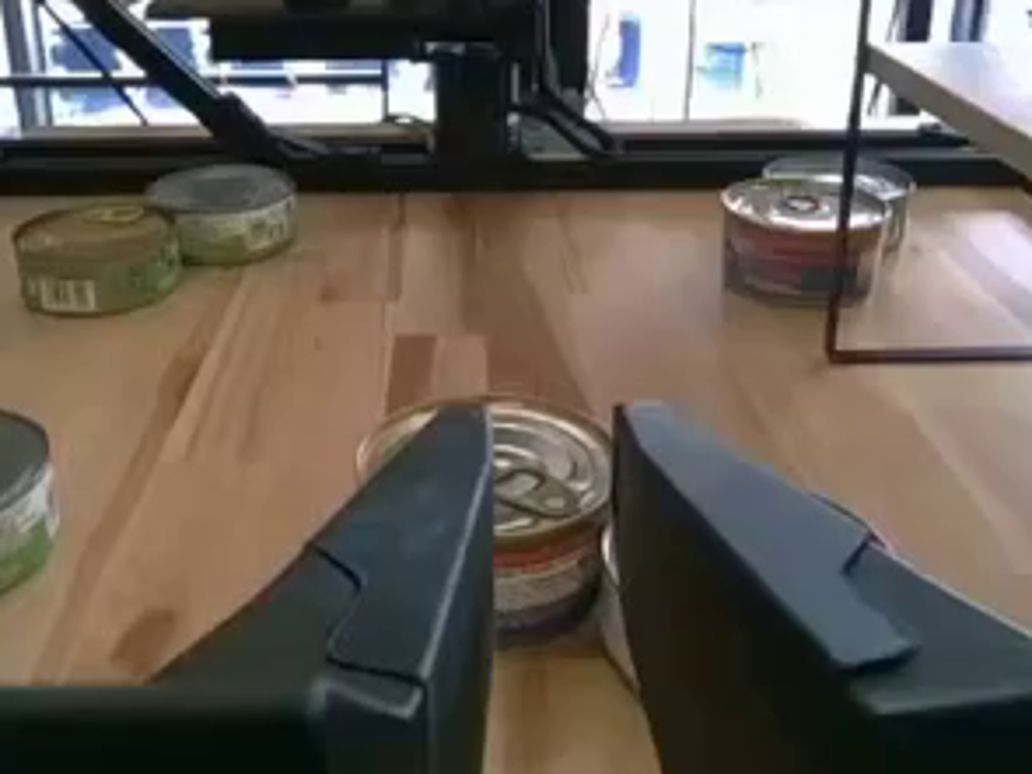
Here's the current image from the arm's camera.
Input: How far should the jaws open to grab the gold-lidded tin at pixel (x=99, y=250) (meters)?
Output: around 0.080 meters
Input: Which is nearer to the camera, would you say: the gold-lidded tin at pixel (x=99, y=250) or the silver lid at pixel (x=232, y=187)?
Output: the gold-lidded tin
